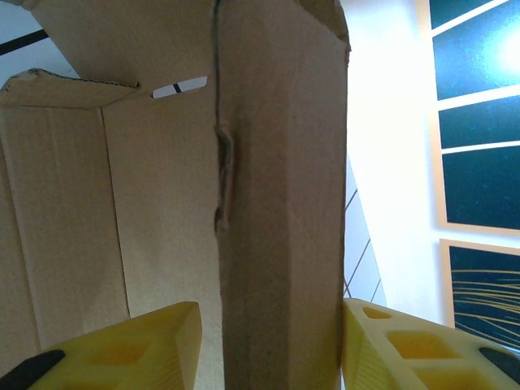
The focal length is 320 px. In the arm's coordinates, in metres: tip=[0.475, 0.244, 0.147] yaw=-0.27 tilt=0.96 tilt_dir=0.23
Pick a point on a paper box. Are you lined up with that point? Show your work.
Paper box: pixel (280, 203)
Spot straight below the gripper: (81, 256)
Gap right in the image ≈ -0.022 m, ignoring height (the point only appears right of the landing spot because of the viewpoint)
Gap up in the image ≈ 0.034 m
Image right, in the arm's axes = (cos(yaw), sin(yaw)) = (cos(-0.27), sin(-0.27)) = (0.964, -0.267)
Image up, in the arm's axes = (-sin(yaw), cos(yaw)) = (0.267, 0.964)
Move = gap right * image right + gap up * image up = -0.022 * (0.964, -0.267) + 0.034 * (0.267, 0.964) = (-0.012, 0.039) m
Goal = tip + move = (0.475, 0.244) + (-0.012, 0.039) = (0.463, 0.283) m
Distance to move = sqrt((-0.012)^2 + 0.039^2) = 0.041 m
Lined up (within 0.02 m)? 0.041 >= 0.02, so no
